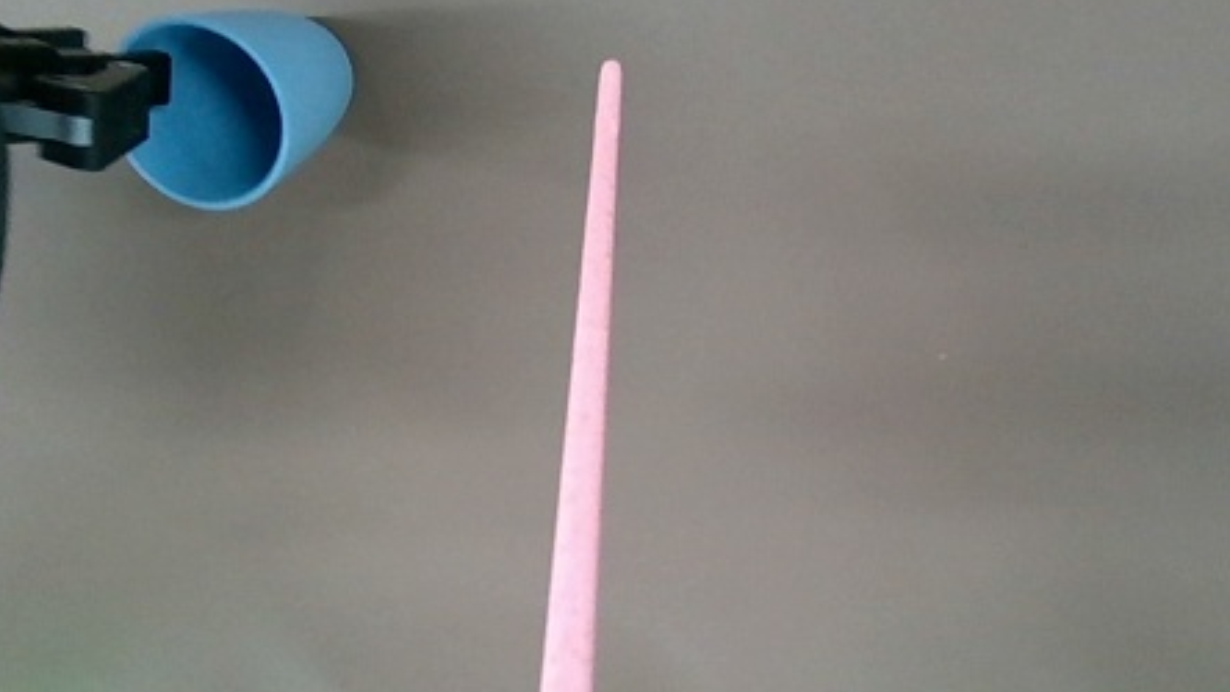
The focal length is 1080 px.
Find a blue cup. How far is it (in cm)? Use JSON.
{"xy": [203, 139], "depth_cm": 48.8}
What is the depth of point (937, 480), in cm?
56.7
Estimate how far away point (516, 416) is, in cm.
58.6
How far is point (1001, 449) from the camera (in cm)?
55.4
